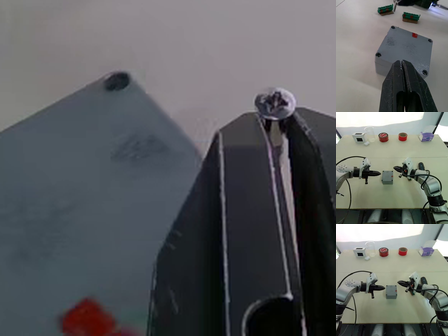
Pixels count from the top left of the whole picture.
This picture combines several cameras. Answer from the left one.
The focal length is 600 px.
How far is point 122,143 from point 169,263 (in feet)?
0.27

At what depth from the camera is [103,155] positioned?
0.481 ft

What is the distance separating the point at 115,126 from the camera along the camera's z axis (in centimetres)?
15.2

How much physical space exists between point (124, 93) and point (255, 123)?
0.246 feet

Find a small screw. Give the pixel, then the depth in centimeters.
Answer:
[275,102], 9.8 centimeters

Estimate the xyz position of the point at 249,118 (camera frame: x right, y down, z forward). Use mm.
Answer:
(13, -8, 92)

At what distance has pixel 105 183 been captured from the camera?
141 millimetres

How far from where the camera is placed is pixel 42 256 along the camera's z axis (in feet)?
0.43

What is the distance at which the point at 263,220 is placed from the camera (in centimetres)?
6.7

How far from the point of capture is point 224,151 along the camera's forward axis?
0.08 metres

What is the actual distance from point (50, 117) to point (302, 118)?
8.4 cm

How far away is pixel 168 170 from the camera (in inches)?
5.53

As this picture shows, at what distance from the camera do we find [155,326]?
0.06m

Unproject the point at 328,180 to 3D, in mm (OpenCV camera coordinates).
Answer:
(19, 1, 71)
